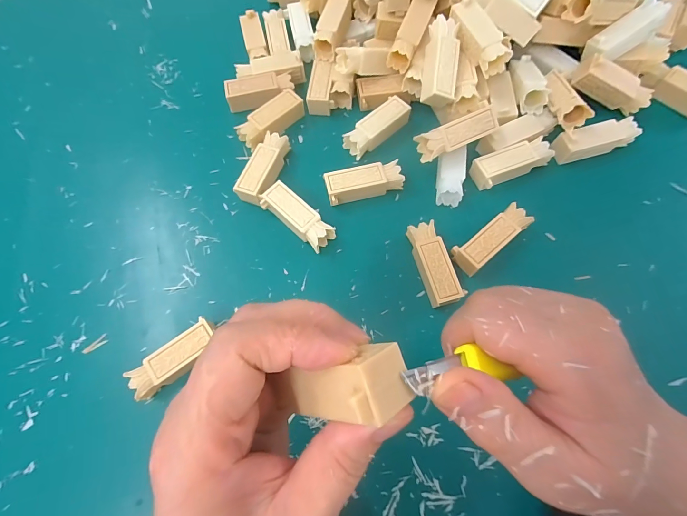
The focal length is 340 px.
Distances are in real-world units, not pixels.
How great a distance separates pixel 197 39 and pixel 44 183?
0.204m

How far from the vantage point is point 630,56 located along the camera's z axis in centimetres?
28.4

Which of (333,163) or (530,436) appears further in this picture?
(333,163)

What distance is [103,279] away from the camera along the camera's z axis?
26.4 cm

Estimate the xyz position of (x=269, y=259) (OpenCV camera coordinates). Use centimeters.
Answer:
(-5.9, 0.1, 26.8)

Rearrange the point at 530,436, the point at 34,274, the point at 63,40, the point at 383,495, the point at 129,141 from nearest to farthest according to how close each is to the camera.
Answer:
the point at 530,436, the point at 383,495, the point at 34,274, the point at 129,141, the point at 63,40

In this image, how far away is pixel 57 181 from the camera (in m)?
0.297

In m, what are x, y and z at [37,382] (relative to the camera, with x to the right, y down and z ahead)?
(-0.216, 0.087, 0.240)

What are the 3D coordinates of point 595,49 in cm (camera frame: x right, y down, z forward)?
(20.8, -17.2, 27.9)

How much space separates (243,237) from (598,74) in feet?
1.040

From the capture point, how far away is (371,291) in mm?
256

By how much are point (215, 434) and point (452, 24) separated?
30.7 cm

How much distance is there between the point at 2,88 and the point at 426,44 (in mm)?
411

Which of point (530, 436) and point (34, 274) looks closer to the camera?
point (530, 436)

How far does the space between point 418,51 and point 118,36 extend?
1.035ft

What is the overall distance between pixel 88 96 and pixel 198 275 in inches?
9.11

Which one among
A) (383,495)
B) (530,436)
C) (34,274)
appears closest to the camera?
(530,436)

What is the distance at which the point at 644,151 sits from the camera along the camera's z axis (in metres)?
0.284

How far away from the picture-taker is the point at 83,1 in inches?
14.90

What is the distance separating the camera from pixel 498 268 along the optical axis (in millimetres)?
257

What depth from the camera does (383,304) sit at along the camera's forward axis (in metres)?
0.252

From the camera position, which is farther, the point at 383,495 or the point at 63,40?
the point at 63,40

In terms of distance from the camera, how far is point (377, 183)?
268 mm
